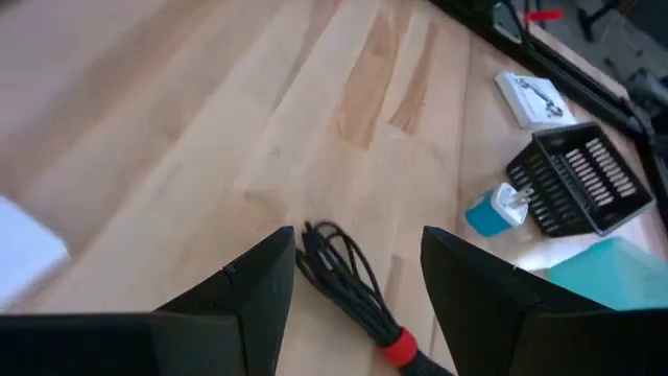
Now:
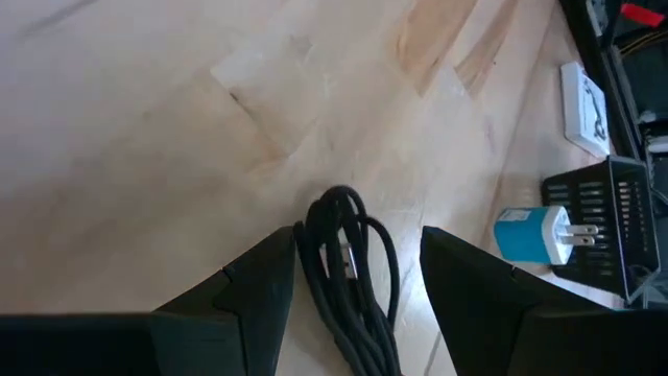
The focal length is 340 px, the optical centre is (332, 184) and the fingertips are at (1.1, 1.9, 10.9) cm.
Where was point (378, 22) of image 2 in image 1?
[320, 119]
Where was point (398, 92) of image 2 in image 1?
[348, 155]
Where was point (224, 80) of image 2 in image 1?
[240, 187]
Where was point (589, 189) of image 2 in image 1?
[533, 163]
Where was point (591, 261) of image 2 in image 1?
[563, 215]
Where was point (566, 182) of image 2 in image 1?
[519, 163]
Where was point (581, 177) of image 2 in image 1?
[525, 156]
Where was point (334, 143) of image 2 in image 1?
[311, 199]
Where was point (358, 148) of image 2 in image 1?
[329, 197]
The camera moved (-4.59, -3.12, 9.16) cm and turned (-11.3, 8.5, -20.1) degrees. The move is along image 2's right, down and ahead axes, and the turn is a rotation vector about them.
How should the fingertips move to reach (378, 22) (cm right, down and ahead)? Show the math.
Same point in image 1: (320, 119)
Lens distortion: small
With the camera's turn undone = (320, 119) rotated by (11.3, -8.5, 20.1) degrees = (305, 37)
Disparity in x = 305 - 378 = -73 px
Pixels from centre = 305 - 332 = -27 px
Depth = (focal length * move right - pixels from centre * move ahead) / disparity = (340 * (-4.59) - (-27) * 9.16) / (-73) = (-1560.6 - (-247.32)) / (-73) = -1313.28 / (-73) = 18.0 cm
Right of the camera = (x - centre x) * depth / focal length = (378 - 332) * 18.0 / 340 = 2.4 cm
Down from the camera = (y - centre y) * depth / focal length = (22 - 184) * 18.0 / 340 = -8.6 cm
From the fingertips = (right, down, depth) - fingertips = (2.4, -8.6, 18.0) - (1.1, 1.9, 10.9) = (1.3, -10.5, 7.1) cm
Between the fingers? no
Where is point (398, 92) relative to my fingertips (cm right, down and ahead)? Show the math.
Same point in image 1: (348, 155)
Lens distortion: small
With the camera's turn undone = (348, 155) rotated by (11.3, -8.5, 20.1) degrees = (319, 85)
Disparity in x = 319 - 398 = -79 px
Pixels from centre = 319 - 332 = -13 px
Depth = (focal length * move right - pixels from centre * move ahead) / disparity = (340 * (-4.59) - (-13) * 9.16) / (-79) = (-1560.6 - (-119.08)) / (-79) = -1441.52 / (-79) = 18.2 cm
Right of the camera = (x - centre x) * depth / focal length = (398 - 332) * 18.2 / 340 = 3.5 cm
Down from the camera = (y - centre y) * depth / focal length = (92 - 184) * 18.2 / 340 = -4.9 cm
From the fingertips = (right, down, depth) - fingertips = (3.5, -4.9, 18.2) - (1.1, 1.9, 10.9) = (2.4, -6.8, 7.3) cm
Between the fingers? no
